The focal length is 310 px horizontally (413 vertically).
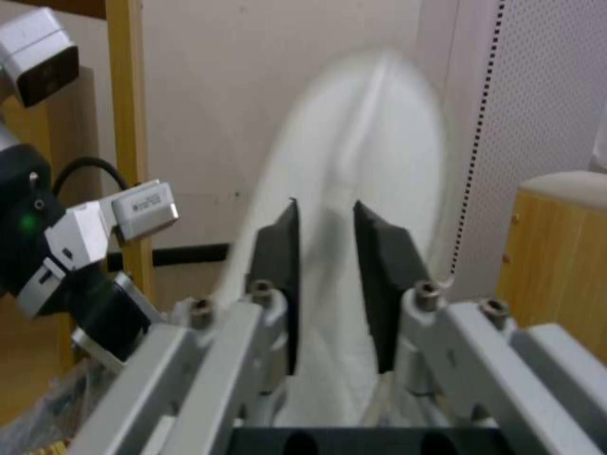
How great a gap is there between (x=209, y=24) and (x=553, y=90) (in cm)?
103.1

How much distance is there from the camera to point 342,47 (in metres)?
1.188

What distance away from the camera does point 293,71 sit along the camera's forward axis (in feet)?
3.748

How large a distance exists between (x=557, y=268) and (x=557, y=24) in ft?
1.755

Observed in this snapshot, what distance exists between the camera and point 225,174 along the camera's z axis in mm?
1150

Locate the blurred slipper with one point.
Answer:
[373, 158]

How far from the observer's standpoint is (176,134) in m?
1.063

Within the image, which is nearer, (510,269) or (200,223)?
(510,269)

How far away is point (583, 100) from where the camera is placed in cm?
87.2

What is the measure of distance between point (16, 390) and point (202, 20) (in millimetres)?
881

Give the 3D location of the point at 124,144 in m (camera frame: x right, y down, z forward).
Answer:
(-0.218, -0.075, 0.370)

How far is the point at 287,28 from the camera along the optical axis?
1099 millimetres

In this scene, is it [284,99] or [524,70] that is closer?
[524,70]

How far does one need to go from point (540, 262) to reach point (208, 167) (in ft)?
3.251

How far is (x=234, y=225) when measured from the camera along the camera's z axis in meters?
1.202

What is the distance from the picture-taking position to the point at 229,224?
1200mm

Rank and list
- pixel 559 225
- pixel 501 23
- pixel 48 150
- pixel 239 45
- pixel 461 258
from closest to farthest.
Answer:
pixel 48 150, pixel 559 225, pixel 501 23, pixel 461 258, pixel 239 45

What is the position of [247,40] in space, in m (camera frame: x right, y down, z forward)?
(-0.198, -0.486, 1.065)
